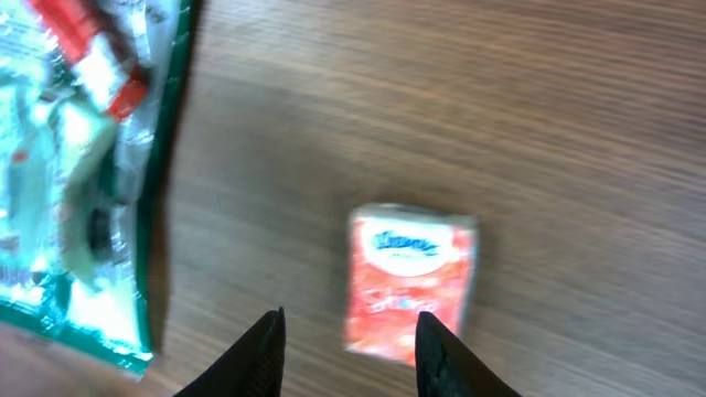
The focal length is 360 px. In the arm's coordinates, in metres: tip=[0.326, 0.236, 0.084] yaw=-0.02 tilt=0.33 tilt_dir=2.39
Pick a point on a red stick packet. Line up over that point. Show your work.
Red stick packet: pixel (413, 244)
Going straight down, the gripper lands at: (386, 246)
Offset right in the image ≈ 0.011 m
Offset up in the image ≈ 0.002 m
Image right, in the arm's axes = (cos(yaw), sin(yaw)) = (cos(-0.02), sin(-0.02)) = (1.000, -0.020)
Image up, in the arm's axes = (-sin(yaw), cos(yaw)) = (0.020, 1.000)
Move = offset right × image right + offset up × image up = 0.011 × (1.000, -0.020) + 0.002 × (0.020, 1.000) = (0.011, 0.002) m
New position = tip + move = (0.326, 0.236) + (0.011, 0.002) = (0.337, 0.238) m
Length of the move = √(0.011² + 0.002²) = 0.011 m
Lined up before moving (within 0.02 m)? 0.011 < 0.02, so yes
